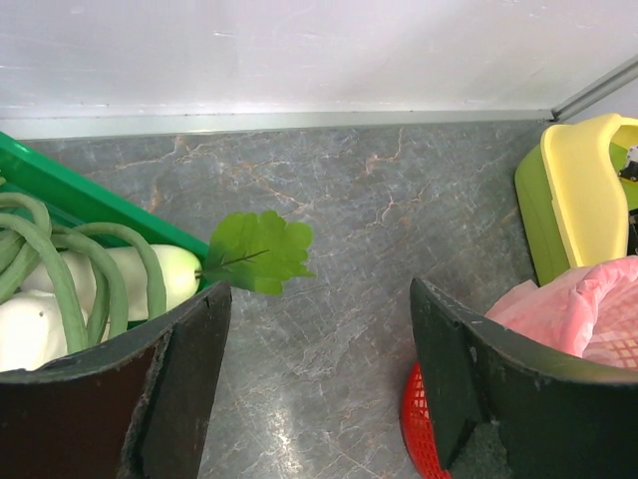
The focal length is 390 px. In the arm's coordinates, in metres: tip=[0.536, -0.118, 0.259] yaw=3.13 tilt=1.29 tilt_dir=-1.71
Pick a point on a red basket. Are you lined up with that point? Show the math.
Red basket: pixel (415, 418)
Going straight down, the gripper lands at: (216, 357)
Offset right in the picture ≈ 0.196 m
Offset up in the picture ≈ -0.055 m
Picture right, in the arm's axes = (cos(yaw), sin(yaw)) = (cos(3.13), sin(3.13)) = (-1.000, 0.012)
Picture up, in the arm's axes = (-sin(yaw), cos(yaw)) = (-0.012, -1.000)
Move = offset right · picture right + offset up · picture up = 0.196 · (-1.000, 0.012) + (-0.055) · (-0.012, -1.000) = (-0.195, 0.057) m
New position = tip + move = (0.536, -0.118) + (-0.195, 0.057) = (0.341, -0.061) m
Length of the move = √((-0.195)² + 0.057²) = 0.203 m
Lined up (within 0.02 m)? 0.203 ≥ 0.02, so no
